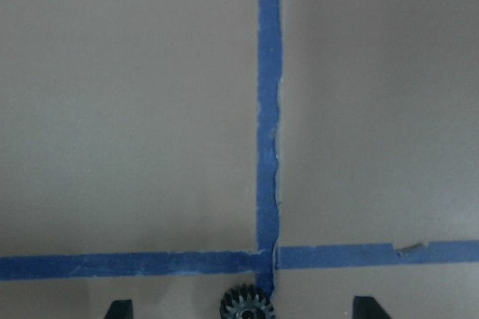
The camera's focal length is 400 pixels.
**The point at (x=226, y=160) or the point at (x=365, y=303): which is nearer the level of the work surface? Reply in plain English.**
The one that's lower is the point at (x=226, y=160).

